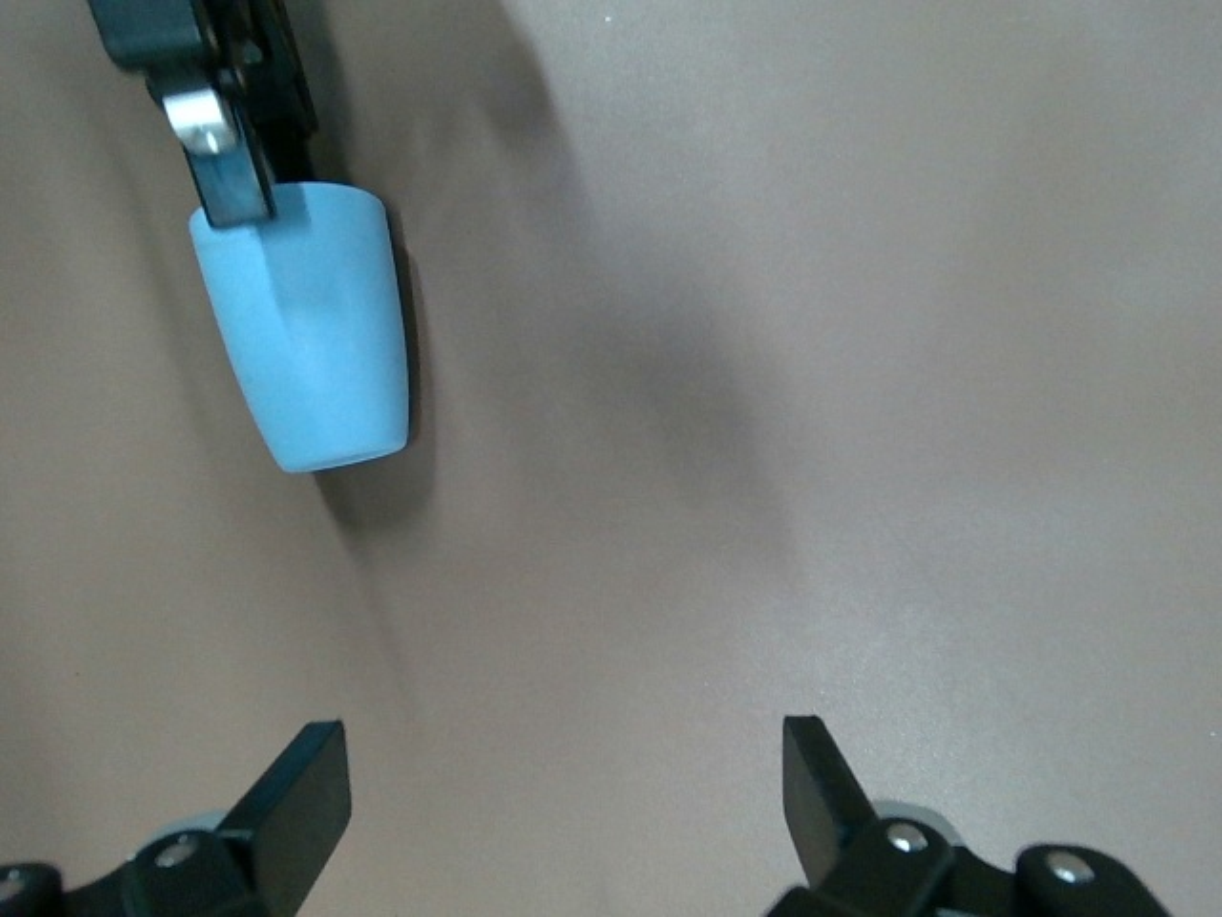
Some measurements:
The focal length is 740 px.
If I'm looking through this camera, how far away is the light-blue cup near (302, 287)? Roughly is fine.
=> 28 cm.
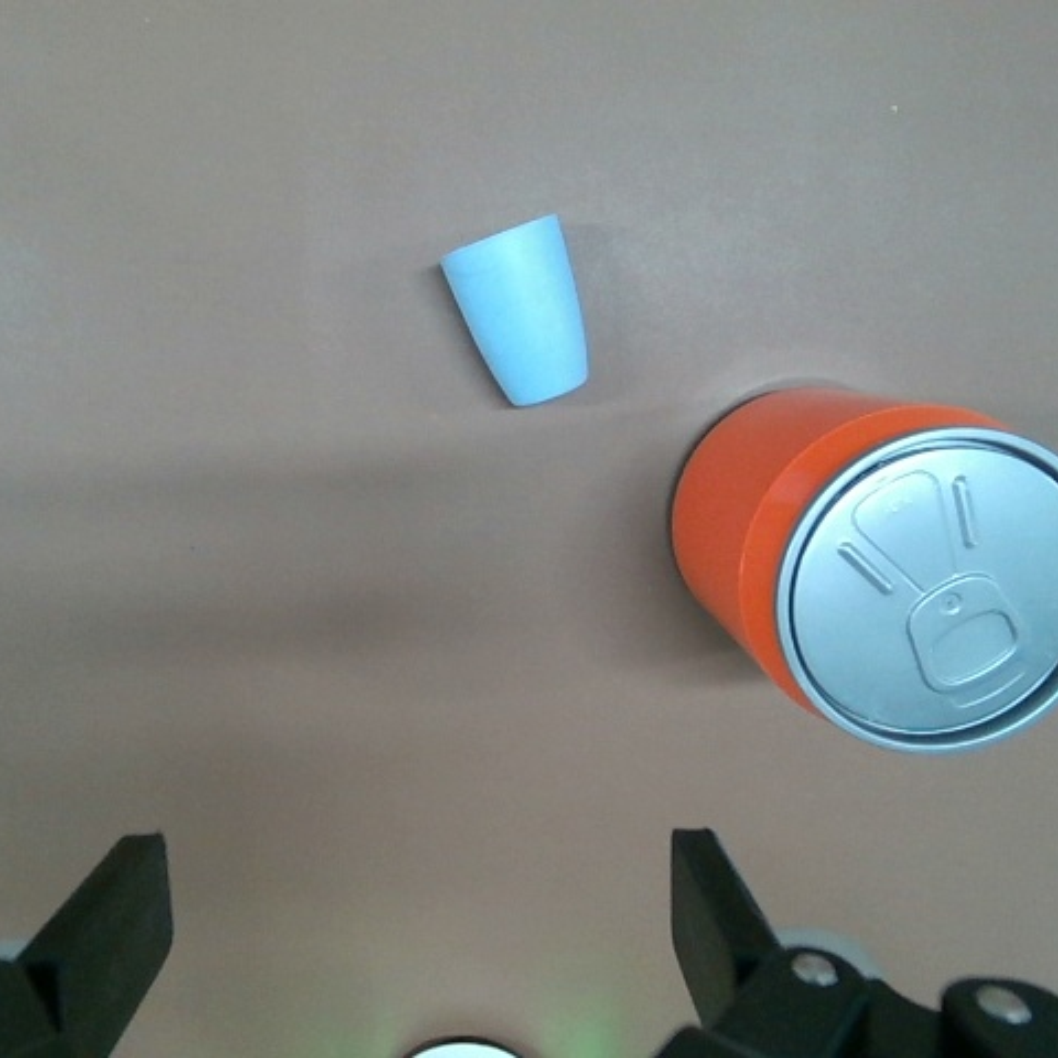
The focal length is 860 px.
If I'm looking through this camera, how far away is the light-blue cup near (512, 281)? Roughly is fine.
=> 51 cm.
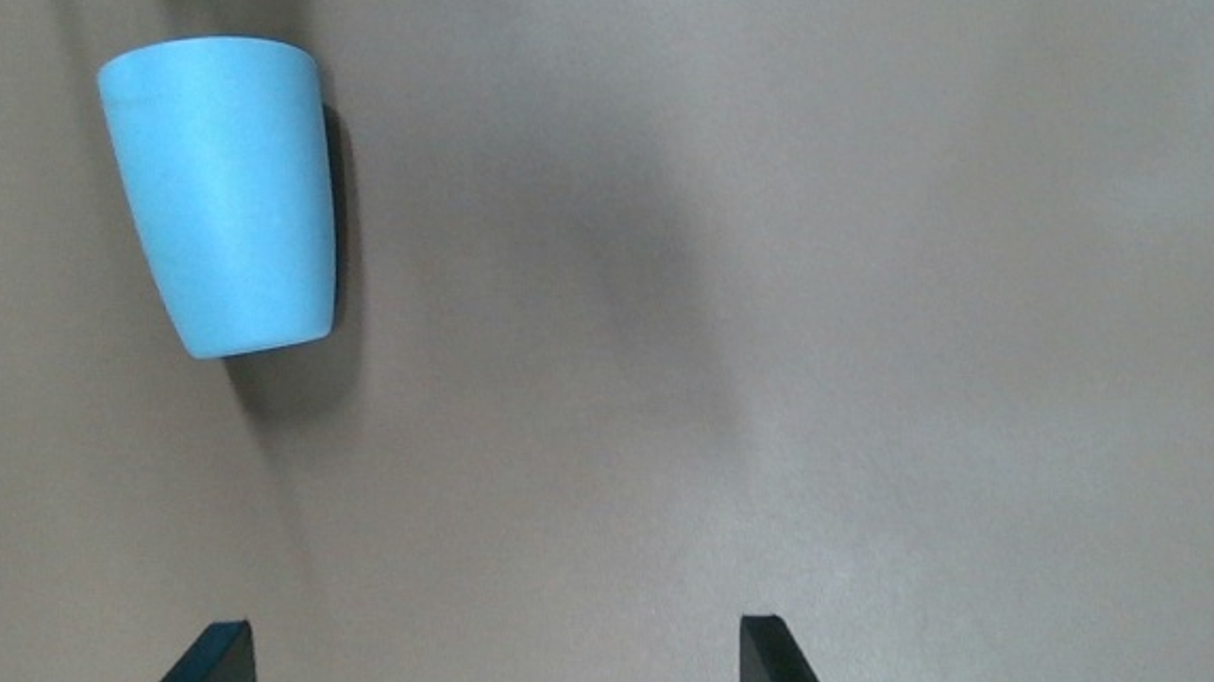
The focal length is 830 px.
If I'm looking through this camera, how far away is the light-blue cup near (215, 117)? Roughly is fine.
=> 28 cm.
